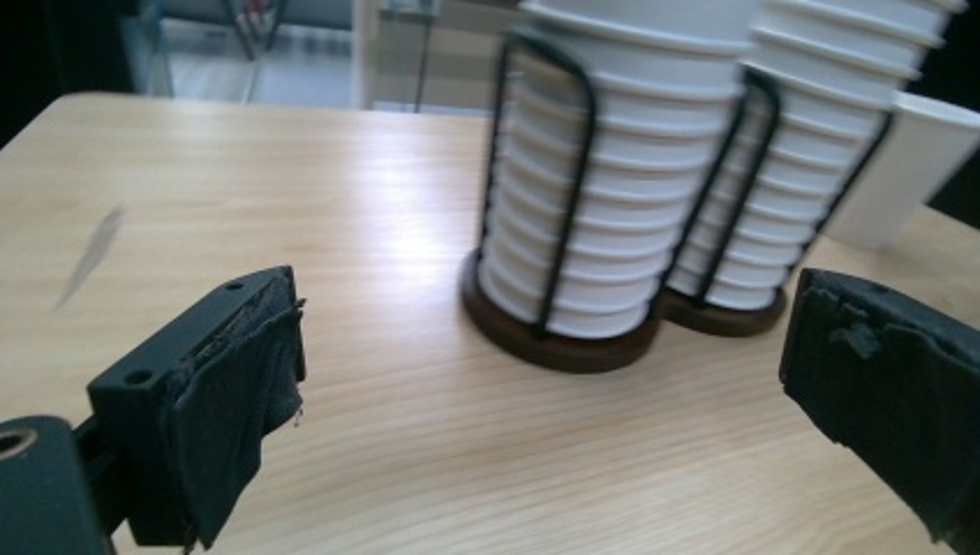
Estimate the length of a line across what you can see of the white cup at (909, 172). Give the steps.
True size: about 12.4 cm
Endpoints: (870, 248), (945, 105)
Apparent size = sqrt((945 - 870)^2 + (248 - 105)^2) = 161 px
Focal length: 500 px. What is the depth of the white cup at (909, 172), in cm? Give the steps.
Depth = focal length * true size / apparent size = 500 * 12.4 / 161 = 38.5 cm
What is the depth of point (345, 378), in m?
0.21
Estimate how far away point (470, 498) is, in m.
0.17
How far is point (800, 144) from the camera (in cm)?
22.3
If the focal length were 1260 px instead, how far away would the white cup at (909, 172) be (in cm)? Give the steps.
Depth = focal length * true size / apparent size = 1260 * 12.4 / 161 = 97.0 cm
